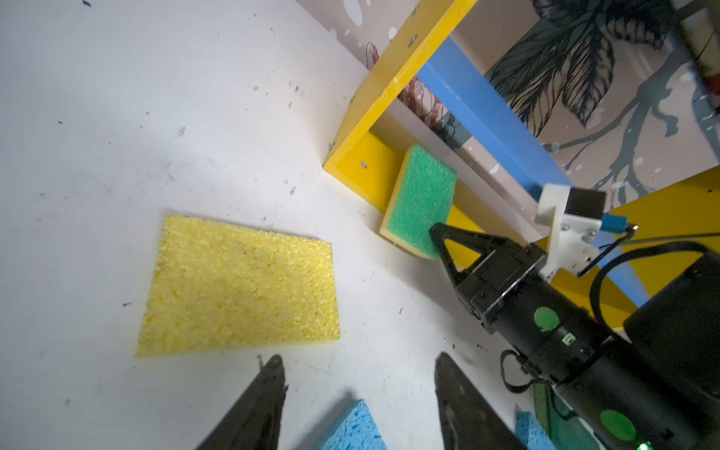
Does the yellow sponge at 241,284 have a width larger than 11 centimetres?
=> no
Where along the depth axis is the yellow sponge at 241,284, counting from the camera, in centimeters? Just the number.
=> 16.9
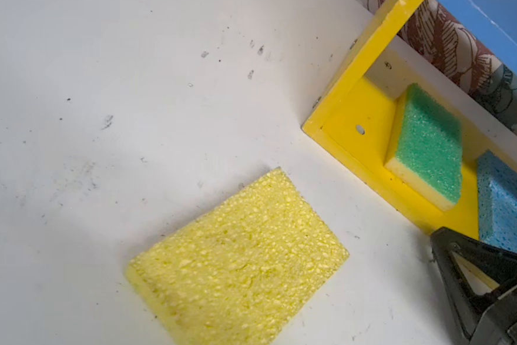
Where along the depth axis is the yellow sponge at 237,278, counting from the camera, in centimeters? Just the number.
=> 21.7
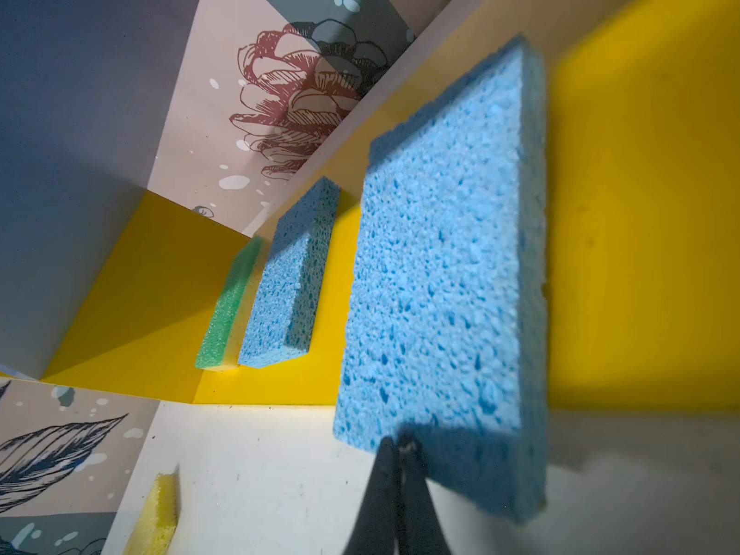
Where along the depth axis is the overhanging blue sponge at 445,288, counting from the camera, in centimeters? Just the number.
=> 9.1
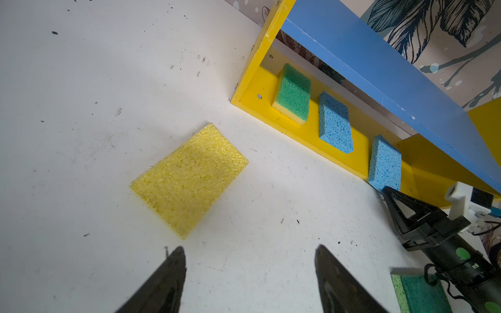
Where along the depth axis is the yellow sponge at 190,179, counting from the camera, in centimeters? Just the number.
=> 20.4
